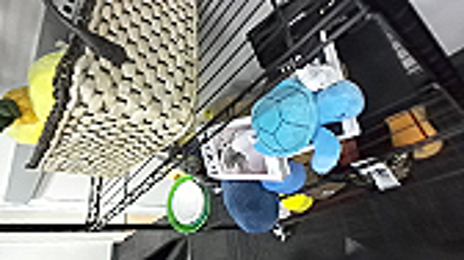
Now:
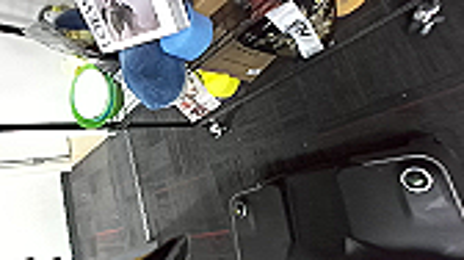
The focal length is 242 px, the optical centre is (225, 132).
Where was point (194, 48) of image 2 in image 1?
[290, 188]
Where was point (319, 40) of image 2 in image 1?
[396, 180]
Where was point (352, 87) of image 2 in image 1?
[431, 218]
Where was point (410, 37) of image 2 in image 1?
out of view
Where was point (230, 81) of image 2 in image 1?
[305, 199]
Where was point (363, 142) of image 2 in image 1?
out of view
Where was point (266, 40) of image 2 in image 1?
[346, 176]
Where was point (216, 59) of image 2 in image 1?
hidden
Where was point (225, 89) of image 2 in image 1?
[299, 205]
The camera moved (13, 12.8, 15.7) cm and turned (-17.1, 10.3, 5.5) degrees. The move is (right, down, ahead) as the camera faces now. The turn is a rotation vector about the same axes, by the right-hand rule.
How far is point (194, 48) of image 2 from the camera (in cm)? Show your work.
Match in image 1: (290, 188)
Lens distortion: small
Without the rotation = (290, 188) rotated by (17.1, -10.3, -5.5) degrees = (245, 110)
Shift in y = 110 - 48 = 62 px
Pixels from centre = 110 - 132 = -22 px
Depth = (focal length * move down - pixels from centre * move ahead) / shift = (242 * 12.8 - (-22) * 15.7) / 62 = (3097.6 - (-345.4)) / 62 = 3443 / 62 = 55.5 cm
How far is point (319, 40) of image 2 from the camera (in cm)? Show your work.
Match in image 1: (396, 180)
Lens distortion: small
Without the rotation = (396, 180) rotated by (17.1, -10.3, -5.5) degrees = (337, 93)
Shift in y = 93 - 40 = 53 px
Pixels from centre = 93 - 132 = -39 px
Depth = (focal length * move down - pixels from centre * move ahead) / shift = (242 * 12.8 - (-39) * 15.7) / 53 = (3097.6 - (-612.3)) / 53 = 3709.9 / 53 = 70.0 cm
